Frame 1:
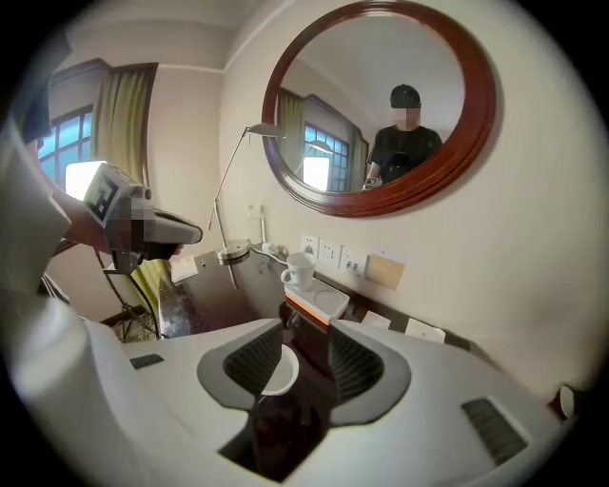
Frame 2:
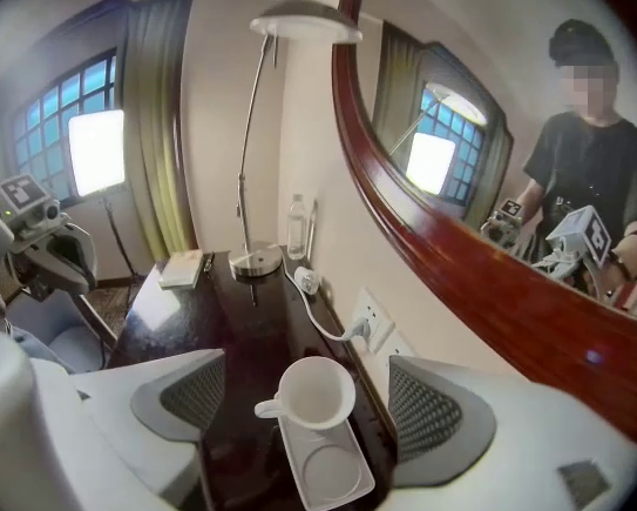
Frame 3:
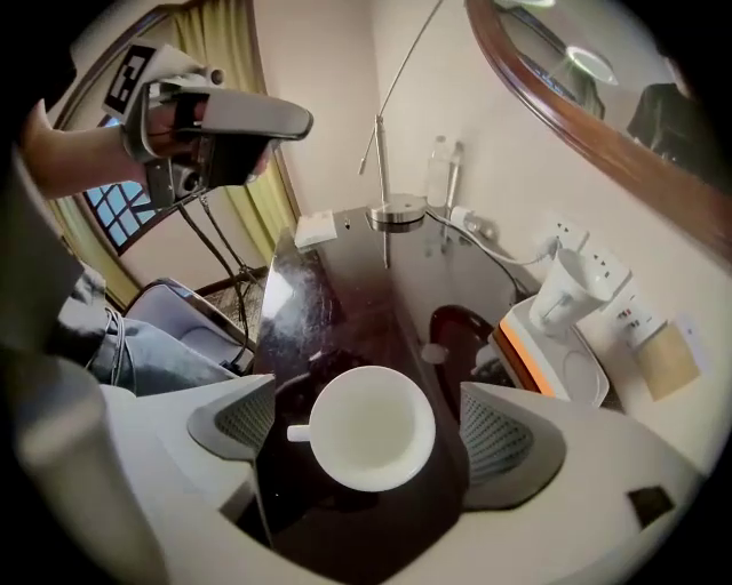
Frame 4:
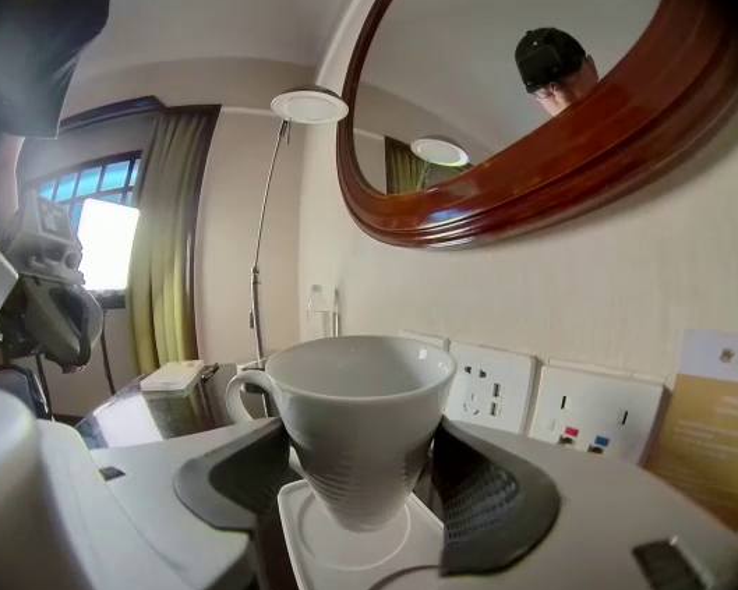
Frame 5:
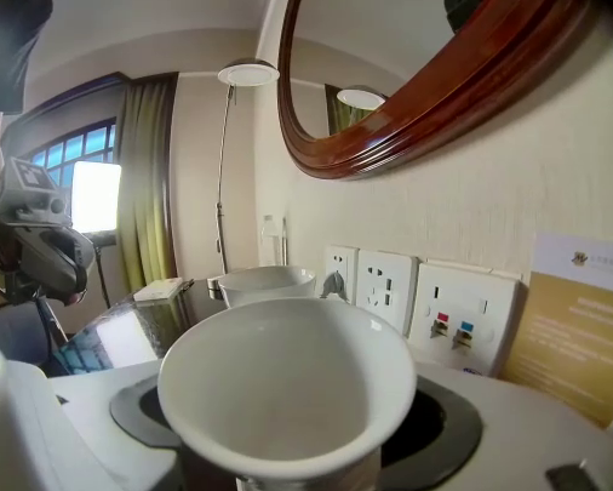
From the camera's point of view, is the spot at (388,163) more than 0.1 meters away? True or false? true
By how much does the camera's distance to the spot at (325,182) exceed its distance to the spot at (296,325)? 0.244 meters
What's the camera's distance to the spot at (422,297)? 0.160 meters
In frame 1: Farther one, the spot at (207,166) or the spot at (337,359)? the spot at (207,166)
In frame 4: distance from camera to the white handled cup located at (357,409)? 0.051 meters
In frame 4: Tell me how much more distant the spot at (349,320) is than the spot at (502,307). 0.330 meters
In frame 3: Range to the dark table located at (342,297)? 0.305 meters
